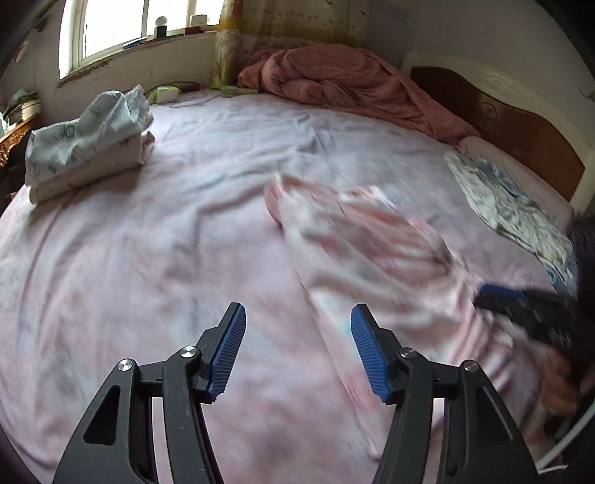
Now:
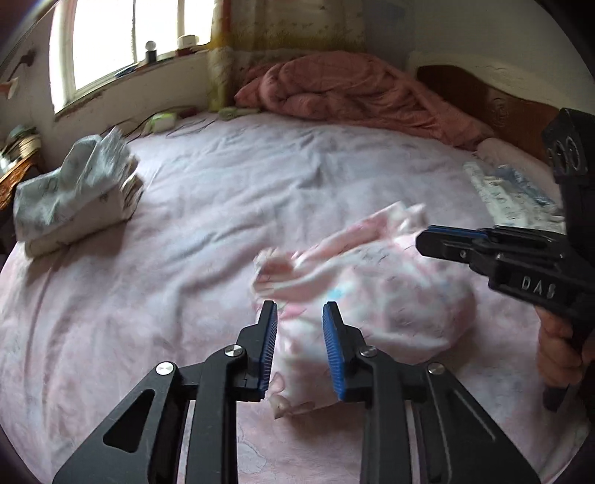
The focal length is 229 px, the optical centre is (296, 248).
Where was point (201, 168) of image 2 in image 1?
[209, 131]
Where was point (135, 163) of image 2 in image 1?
[151, 119]
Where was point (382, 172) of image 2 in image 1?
[368, 149]
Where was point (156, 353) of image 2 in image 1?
[175, 256]
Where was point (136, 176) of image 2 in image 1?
[149, 132]
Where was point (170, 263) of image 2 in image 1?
[187, 194]
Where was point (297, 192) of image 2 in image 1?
[296, 153]
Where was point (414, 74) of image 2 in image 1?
[408, 73]
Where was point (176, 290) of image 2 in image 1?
[194, 210]
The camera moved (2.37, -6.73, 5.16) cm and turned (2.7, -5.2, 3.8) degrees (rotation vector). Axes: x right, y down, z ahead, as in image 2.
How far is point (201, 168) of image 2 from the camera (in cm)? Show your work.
In image 1: (209, 131)
Lens distortion: too large to triangulate
Depth ≈ 43.2 cm
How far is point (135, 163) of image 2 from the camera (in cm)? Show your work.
In image 1: (151, 119)
Lens distortion: too large to triangulate
Depth ≈ 33.9 cm
